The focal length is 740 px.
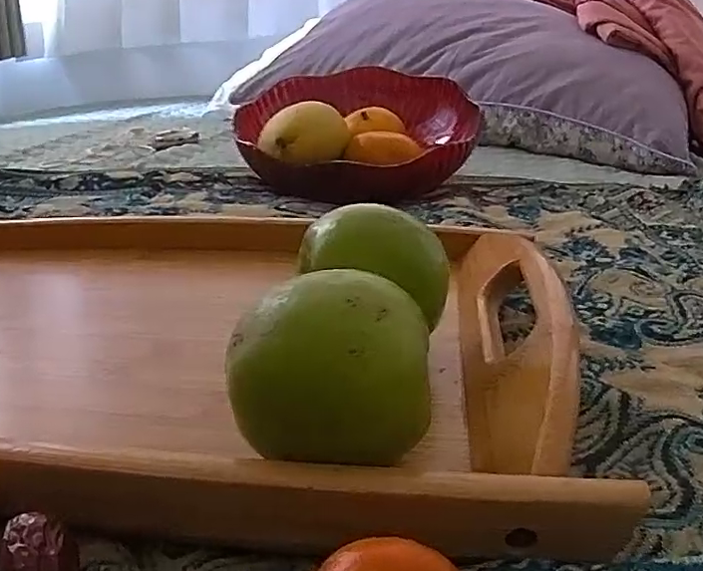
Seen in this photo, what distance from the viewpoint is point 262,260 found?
40.0cm

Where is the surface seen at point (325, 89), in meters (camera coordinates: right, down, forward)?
(-0.027, -0.199, 0.735)

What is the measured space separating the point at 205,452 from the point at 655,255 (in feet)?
1.138

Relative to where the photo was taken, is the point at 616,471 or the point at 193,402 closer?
the point at 616,471

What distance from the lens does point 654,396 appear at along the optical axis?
0.838 feet

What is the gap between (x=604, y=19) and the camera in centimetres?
99.9

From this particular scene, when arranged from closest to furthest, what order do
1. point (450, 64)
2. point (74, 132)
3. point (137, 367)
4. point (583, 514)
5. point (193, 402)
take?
point (583, 514) → point (193, 402) → point (137, 367) → point (450, 64) → point (74, 132)

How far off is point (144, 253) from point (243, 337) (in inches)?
9.37

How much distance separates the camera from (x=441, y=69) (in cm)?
99.3

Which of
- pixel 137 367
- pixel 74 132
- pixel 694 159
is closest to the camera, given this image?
pixel 137 367

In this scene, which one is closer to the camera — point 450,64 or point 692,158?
point 692,158

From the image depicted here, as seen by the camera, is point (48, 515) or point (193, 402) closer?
point (48, 515)

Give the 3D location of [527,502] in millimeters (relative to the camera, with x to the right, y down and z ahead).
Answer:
(42, 51, 167)

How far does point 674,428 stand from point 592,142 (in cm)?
71.9

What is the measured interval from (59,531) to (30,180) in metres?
0.541

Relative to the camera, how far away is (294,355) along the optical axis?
18.3 centimetres

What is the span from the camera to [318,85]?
2.414 feet

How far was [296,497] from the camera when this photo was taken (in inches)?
6.82

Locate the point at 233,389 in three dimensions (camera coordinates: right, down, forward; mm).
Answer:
(-31, 27, 193)

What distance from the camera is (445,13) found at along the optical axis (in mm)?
1060

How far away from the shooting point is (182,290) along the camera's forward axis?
35.3 cm

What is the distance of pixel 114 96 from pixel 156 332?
1703mm

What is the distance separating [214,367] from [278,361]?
0.316 feet
